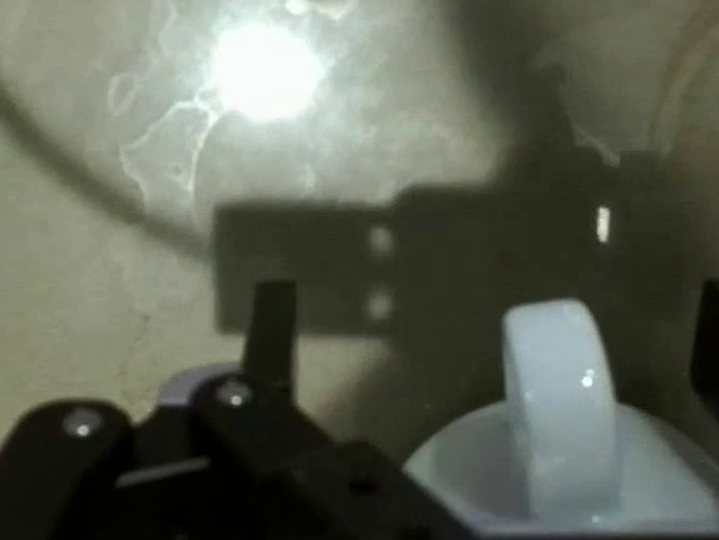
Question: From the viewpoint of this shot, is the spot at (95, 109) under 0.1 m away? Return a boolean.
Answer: False

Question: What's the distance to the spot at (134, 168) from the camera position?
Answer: About 0.182 m.

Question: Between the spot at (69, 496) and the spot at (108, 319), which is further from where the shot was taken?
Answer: The spot at (108, 319).

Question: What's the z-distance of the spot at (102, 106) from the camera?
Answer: About 0.178 m.

